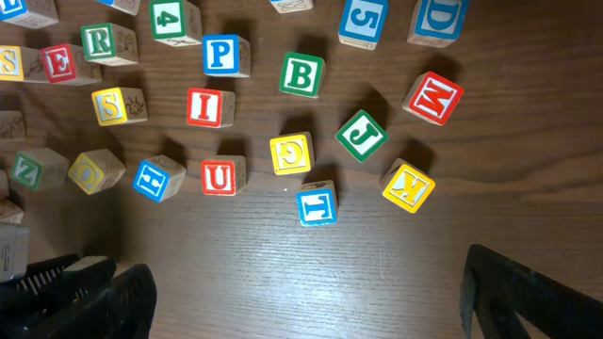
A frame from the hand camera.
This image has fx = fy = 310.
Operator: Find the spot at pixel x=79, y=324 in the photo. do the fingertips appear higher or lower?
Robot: The fingertips are higher in the photo.
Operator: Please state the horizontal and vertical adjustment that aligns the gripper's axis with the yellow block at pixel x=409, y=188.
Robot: Move the gripper 0.085 meters right and 0.042 meters down.
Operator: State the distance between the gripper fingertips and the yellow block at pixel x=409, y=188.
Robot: I estimate 0.168 meters.
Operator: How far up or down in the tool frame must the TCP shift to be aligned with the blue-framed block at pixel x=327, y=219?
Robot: It's 0.073 meters down in the gripper's frame.
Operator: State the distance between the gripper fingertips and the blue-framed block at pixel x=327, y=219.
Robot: I estimate 0.161 meters.
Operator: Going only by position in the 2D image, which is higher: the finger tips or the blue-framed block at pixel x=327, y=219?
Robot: In the 2D image, the blue-framed block at pixel x=327, y=219 appears higher than the finger tips.
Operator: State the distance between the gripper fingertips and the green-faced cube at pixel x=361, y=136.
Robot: I estimate 0.161 meters.
